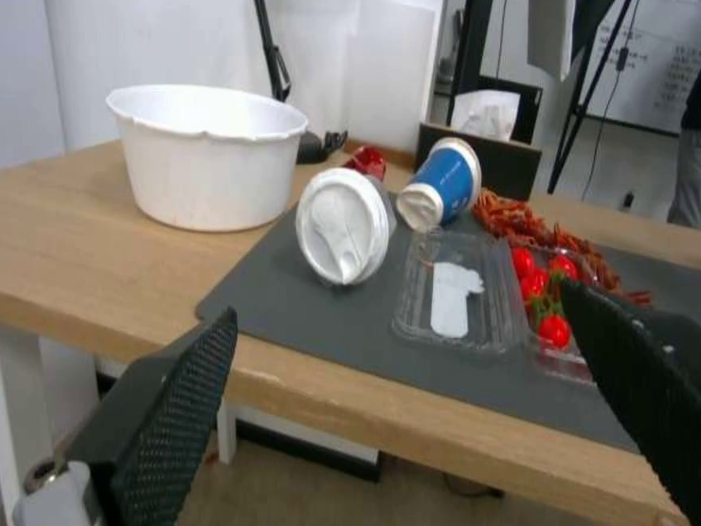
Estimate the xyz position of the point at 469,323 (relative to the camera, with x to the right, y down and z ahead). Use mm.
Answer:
(112, 43, 362)

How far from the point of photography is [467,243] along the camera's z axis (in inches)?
19.16

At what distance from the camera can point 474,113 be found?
76.7 centimetres

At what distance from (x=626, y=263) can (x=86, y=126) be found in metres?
1.243

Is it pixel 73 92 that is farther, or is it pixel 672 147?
pixel 672 147

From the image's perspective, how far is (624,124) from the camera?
2.319 meters

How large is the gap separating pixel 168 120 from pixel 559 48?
1.172 meters

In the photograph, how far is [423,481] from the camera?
3.937ft

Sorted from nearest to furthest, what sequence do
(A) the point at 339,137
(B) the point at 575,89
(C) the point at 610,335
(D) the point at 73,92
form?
(C) the point at 610,335
(A) the point at 339,137
(D) the point at 73,92
(B) the point at 575,89

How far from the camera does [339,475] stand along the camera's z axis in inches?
46.40

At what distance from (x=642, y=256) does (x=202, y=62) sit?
0.938m

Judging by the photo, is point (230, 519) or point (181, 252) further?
point (230, 519)

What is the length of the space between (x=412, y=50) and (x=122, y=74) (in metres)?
0.717

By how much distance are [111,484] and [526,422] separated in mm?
276

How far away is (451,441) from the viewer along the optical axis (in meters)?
0.256

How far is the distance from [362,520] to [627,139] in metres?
2.563

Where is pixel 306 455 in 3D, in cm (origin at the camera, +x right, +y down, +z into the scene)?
(-13.4, 45.0, 120.5)

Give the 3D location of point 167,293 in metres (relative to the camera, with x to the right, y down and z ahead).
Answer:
(-0.162, 0.021, 0.351)

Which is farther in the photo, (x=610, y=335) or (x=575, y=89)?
(x=575, y=89)

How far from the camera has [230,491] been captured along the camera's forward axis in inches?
43.22

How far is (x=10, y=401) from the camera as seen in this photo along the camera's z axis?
514mm

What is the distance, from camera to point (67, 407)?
1158 mm

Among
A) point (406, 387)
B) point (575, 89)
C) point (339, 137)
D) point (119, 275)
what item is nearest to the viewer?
point (406, 387)
